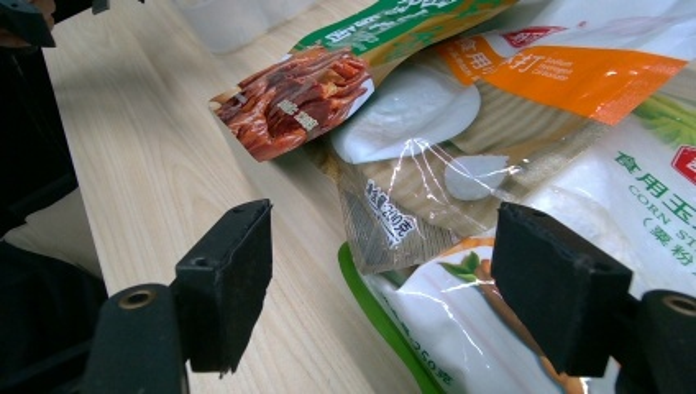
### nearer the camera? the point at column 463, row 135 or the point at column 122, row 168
the point at column 463, row 135

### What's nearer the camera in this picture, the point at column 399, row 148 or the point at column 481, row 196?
the point at column 481, row 196

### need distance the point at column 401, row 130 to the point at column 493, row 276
~8.9 cm

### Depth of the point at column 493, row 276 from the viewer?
~11.4 cm

